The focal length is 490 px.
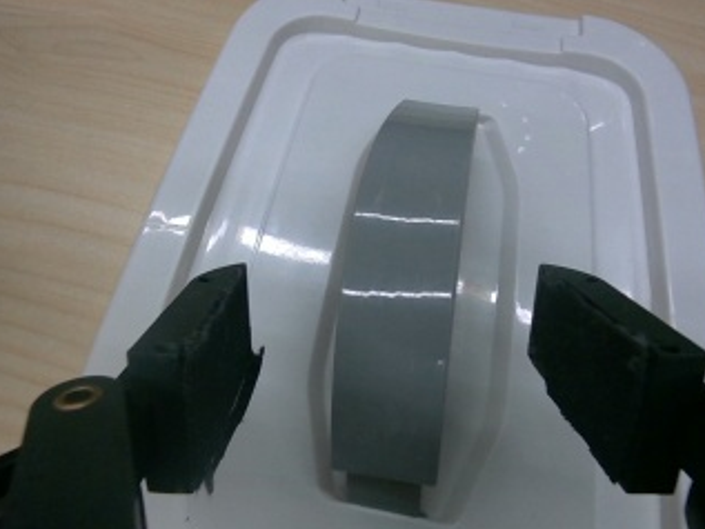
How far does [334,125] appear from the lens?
17.7 cm

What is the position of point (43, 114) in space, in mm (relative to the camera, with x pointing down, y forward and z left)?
(-56, 178, 115)

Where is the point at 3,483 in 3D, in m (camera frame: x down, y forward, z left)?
(0.027, 0.060, 0.044)

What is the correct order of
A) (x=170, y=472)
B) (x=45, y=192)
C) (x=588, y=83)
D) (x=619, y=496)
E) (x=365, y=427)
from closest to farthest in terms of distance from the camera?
(x=170, y=472)
(x=365, y=427)
(x=619, y=496)
(x=45, y=192)
(x=588, y=83)

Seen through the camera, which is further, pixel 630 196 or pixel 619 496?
pixel 630 196

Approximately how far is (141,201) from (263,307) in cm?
5.8

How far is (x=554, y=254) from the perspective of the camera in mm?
156

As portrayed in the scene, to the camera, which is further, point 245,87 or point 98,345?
point 245,87

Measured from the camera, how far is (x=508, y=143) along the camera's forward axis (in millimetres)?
174

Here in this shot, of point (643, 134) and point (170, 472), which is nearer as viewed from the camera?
point (170, 472)

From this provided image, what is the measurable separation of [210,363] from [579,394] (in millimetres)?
62

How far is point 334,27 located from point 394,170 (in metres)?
0.111

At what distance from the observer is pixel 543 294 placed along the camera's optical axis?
0.303 feet

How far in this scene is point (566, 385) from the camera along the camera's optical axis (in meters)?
0.087

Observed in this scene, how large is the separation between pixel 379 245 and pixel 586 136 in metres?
0.112

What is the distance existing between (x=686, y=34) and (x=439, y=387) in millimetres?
195

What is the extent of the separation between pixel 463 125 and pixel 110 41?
0.498 feet

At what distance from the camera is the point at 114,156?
6.69 inches

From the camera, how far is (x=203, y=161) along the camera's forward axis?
0.168 metres

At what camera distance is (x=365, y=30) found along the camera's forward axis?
19.7 centimetres

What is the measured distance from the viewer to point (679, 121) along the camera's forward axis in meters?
0.178

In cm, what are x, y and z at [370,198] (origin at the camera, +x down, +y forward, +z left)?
(-1.5, 11.3, -0.4)

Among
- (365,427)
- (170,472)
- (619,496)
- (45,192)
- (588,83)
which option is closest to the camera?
(170,472)
